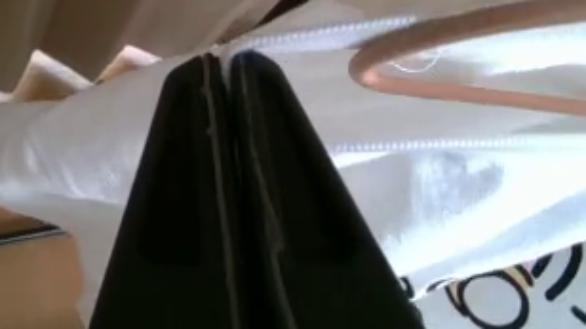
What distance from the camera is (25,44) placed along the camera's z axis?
0.99 meters

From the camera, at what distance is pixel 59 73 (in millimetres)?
1208

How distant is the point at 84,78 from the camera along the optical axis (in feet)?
4.03

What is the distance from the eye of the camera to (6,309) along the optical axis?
1.03 m

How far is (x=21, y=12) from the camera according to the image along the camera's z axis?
2.881 ft
